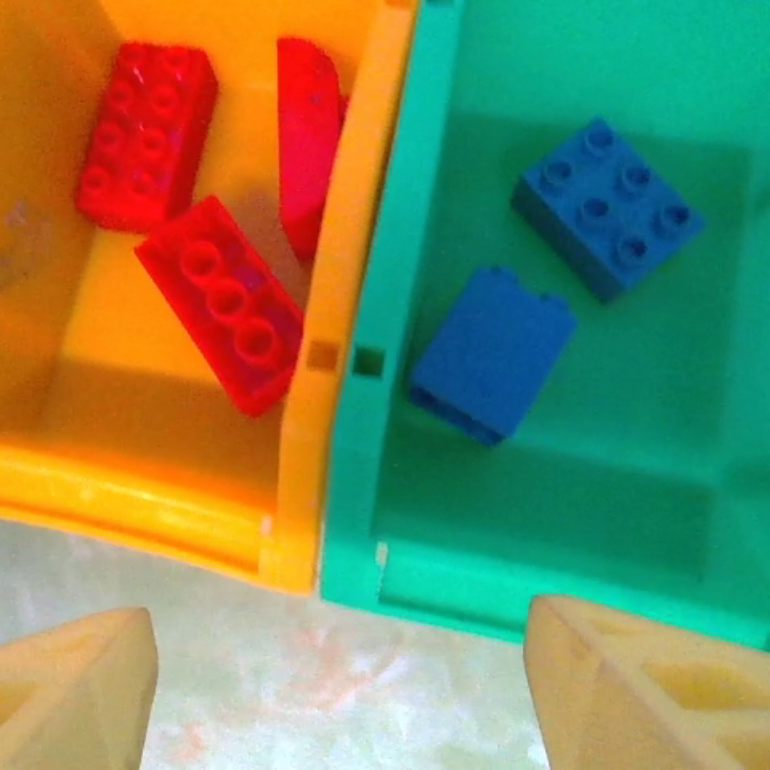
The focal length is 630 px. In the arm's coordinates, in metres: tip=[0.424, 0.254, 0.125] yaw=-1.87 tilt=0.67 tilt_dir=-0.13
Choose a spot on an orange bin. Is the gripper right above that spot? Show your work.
Orange bin: at (31, 376)
Going straight down, the gripper lands at: (373, 589)
Offset right in the picture ~ -0.112 m
Offset up in the picture ~ 0.066 m
Picture right, in the arm's axes = (cos(yaw), sin(yaw)) = (cos(-1.87), sin(-1.87)) = (-0.295, -0.956)
Picture up, in the arm's axes = (-sin(yaw), cos(yaw)) = (0.956, -0.295)
Move = offset right * picture right + offset up * picture up = -0.112 * (-0.295, -0.956) + 0.066 * (0.956, -0.295) = (0.096, 0.088) m
Target = tip + move = (0.424, 0.254) + (0.096, 0.088) = (0.520, 0.342) m
Distance to move = sqrt(0.096**2 + 0.088**2) = 0.130 m
Lined up (within 0.02 m)? 0.130 >= 0.02, so no
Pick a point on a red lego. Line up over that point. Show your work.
Red lego: at (238, 313)
Going straight down, the gripper lands at: (373, 589)
Offset right in the picture ~ -0.039 m
Offset up in the picture ~ 0.080 m
Picture right, in the arm's axes = (cos(yaw), sin(yaw)) = (cos(-1.87), sin(-1.87)) = (-0.295, -0.956)
Picture up, in the arm's axes = (-sin(yaw), cos(yaw)) = (0.956, -0.295)
Move = offset right * picture right + offset up * picture up = -0.039 * (-0.295, -0.956) + 0.080 * (0.956, -0.295) = (0.088, 0.014) m
Target = tip + move = (0.424, 0.254) + (0.088, 0.014) = (0.512, 0.268) m
Distance to move = sqrt(0.088**2 + 0.014**2) = 0.089 m
Lined up already (within 0.02 m)? 0.089 >= 0.02, so no
